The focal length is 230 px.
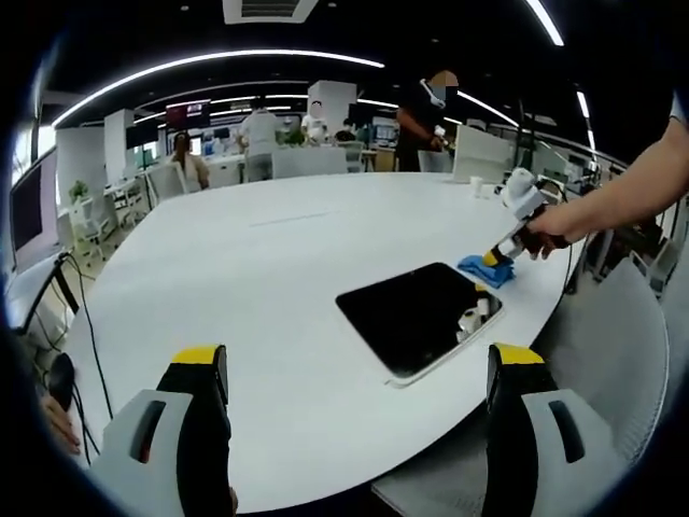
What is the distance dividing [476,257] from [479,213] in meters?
0.479

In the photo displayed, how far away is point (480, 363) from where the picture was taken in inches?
9.15

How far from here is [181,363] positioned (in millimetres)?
69

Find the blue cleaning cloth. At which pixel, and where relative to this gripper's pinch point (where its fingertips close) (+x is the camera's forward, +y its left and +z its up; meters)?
(487, 269), offset (0.254, -0.255, 0.025)

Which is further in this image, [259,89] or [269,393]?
[259,89]

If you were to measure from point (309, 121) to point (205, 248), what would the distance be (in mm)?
4197

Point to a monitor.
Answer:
(30, 199)

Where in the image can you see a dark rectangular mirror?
(420, 316)

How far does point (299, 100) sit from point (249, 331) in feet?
19.635

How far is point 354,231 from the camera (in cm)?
57.9

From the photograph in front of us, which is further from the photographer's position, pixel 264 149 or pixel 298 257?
pixel 264 149

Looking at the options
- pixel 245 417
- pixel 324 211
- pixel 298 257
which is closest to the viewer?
pixel 245 417

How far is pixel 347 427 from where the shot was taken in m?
0.175

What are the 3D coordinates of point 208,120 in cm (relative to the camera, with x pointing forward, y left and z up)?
(213.9, 189.8, 178.1)

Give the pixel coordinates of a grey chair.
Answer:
[614, 366]

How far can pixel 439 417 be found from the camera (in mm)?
179

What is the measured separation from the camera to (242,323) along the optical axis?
0.940 feet

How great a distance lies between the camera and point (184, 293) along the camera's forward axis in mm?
329

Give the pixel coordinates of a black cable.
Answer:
[89,316]

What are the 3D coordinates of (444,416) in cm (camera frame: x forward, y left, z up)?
(17.9, -9.3, -16.5)

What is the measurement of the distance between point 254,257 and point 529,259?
2.218 feet

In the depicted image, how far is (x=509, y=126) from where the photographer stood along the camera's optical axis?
3.832 meters

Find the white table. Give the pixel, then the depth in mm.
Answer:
[280, 280], 382 mm
